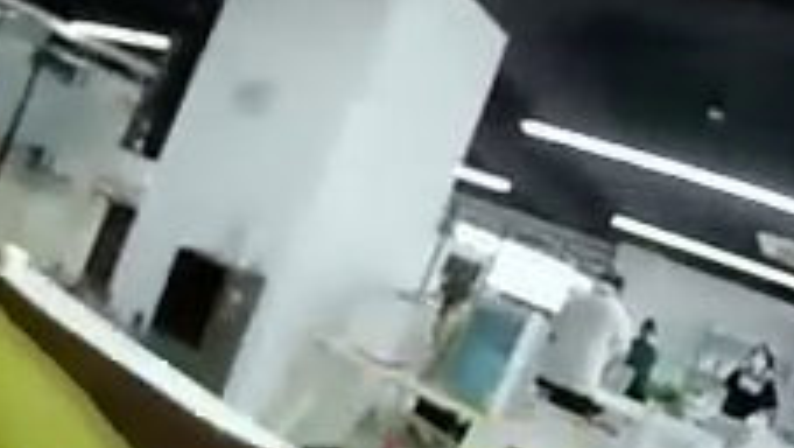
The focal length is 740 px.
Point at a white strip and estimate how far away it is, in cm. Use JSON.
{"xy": [673, 239], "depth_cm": 577.1}
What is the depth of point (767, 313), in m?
5.369
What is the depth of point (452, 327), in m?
2.801
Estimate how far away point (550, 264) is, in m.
5.292
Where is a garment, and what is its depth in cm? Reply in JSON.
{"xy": [589, 341], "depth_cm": 435.7}
